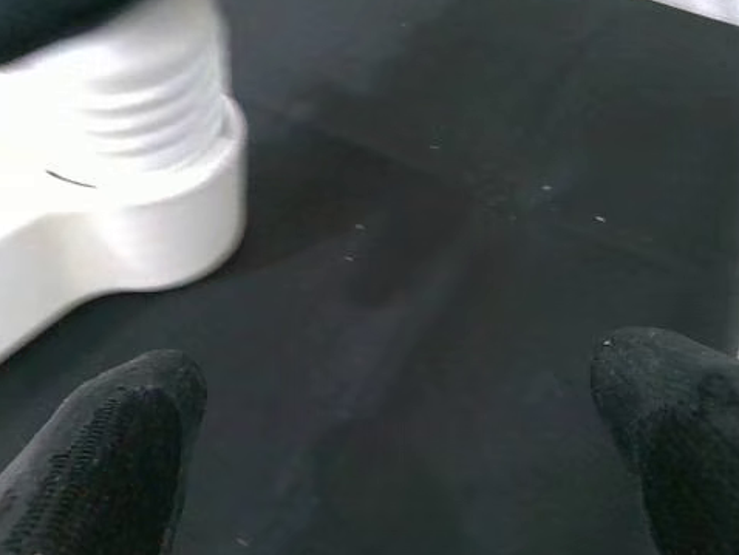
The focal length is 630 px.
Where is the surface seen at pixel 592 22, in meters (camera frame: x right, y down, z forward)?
(0.127, -0.145, 0.364)

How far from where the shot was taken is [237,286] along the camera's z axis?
0.205 metres

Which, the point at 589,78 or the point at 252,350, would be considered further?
the point at 589,78

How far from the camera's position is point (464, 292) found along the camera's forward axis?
216 mm

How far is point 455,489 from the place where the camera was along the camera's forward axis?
0.167 m

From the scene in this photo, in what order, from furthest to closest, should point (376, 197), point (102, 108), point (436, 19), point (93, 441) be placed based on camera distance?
point (436, 19), point (376, 197), point (102, 108), point (93, 441)

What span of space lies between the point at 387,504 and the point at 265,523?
1.24 inches

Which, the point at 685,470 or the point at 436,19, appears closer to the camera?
the point at 685,470

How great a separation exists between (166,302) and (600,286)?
148 mm

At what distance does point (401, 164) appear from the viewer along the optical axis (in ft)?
0.845

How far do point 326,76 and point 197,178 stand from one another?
140 mm

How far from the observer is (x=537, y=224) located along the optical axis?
24.3 centimetres

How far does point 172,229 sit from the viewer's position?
181 mm

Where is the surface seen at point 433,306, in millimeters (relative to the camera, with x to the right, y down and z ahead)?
(21, 10, 210)

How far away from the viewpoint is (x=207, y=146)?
0.574 ft

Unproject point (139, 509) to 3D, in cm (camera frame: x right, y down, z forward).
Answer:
(-2.6, 2.6, 7.0)

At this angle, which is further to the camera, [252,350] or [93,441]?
[252,350]

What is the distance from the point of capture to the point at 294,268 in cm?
21.4

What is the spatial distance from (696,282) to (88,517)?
0.226 metres

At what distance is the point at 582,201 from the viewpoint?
0.837 ft

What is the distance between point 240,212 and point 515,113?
149 millimetres

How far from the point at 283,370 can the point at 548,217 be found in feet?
0.404

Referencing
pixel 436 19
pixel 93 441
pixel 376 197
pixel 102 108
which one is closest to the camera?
pixel 93 441
